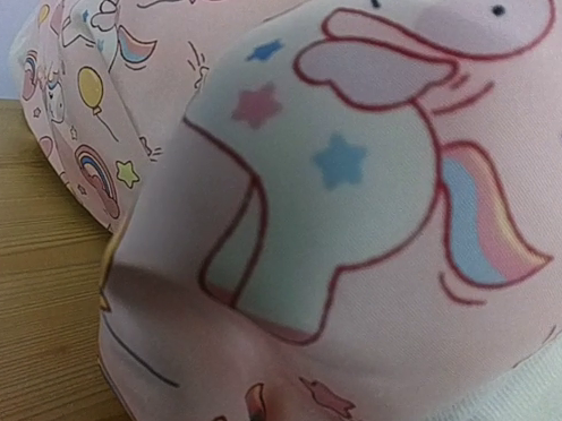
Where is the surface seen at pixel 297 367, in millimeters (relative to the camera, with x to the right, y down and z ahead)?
(3, 27, 63)

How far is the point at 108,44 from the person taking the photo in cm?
11.2

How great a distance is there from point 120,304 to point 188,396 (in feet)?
0.070

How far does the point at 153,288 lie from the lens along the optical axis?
0.209ft

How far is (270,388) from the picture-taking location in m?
0.069

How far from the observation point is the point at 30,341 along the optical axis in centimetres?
12.8

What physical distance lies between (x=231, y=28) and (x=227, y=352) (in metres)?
0.072

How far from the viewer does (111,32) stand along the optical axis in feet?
0.357

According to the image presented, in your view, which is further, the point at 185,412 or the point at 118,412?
the point at 118,412

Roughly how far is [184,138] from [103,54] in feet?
0.268

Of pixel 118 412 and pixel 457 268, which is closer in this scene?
pixel 457 268

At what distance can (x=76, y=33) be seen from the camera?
0.405ft

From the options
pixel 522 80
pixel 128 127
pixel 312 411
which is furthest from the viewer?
pixel 128 127

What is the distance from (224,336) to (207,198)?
24 mm

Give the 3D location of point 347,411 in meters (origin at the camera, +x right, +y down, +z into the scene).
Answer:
(0.013, 0.038, 0.066)

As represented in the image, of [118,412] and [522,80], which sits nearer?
[522,80]

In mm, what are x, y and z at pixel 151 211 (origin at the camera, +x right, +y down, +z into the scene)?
(-22, 0, 63)

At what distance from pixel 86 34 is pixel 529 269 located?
5.83 inches

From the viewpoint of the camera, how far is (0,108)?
24.5 centimetres

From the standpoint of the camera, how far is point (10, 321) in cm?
13.0

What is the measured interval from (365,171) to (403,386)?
0.038 meters

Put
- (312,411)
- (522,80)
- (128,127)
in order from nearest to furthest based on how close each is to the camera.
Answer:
(522,80) < (312,411) < (128,127)

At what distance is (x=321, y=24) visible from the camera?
54 mm
